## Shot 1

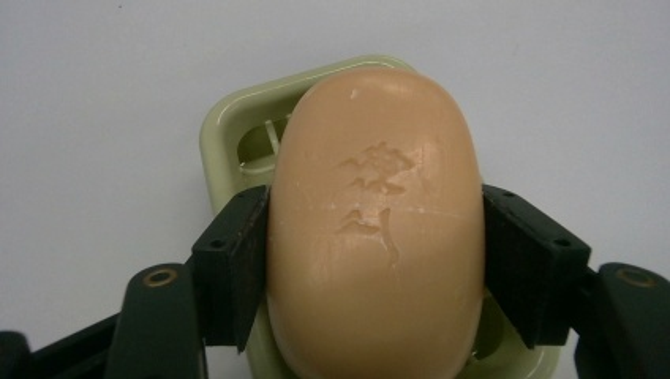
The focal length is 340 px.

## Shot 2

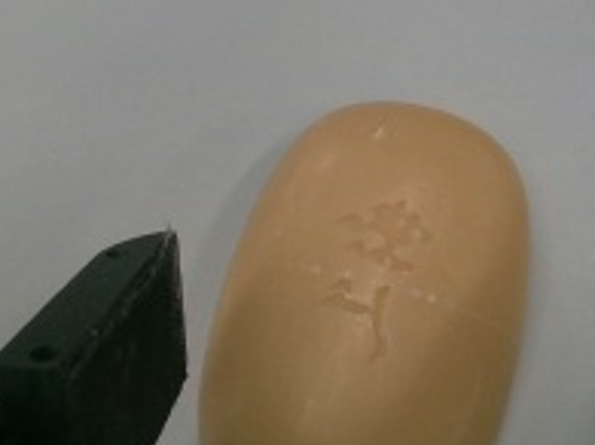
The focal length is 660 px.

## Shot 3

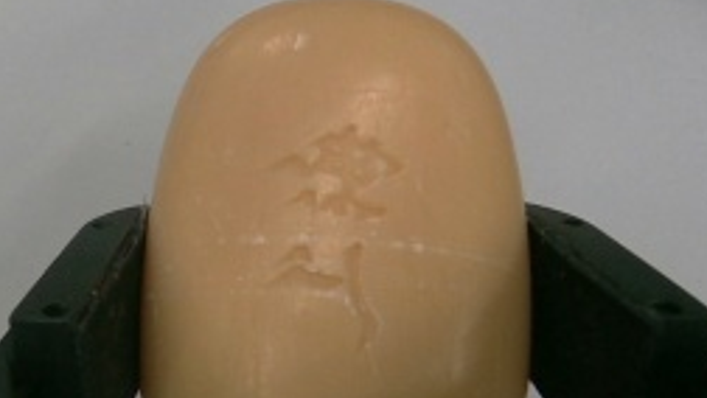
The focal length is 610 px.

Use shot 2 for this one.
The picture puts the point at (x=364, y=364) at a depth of 11.6 centimeters.
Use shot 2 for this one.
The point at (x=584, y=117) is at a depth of 16.2 centimeters.
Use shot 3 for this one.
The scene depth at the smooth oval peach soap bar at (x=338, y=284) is 7.4 centimeters.
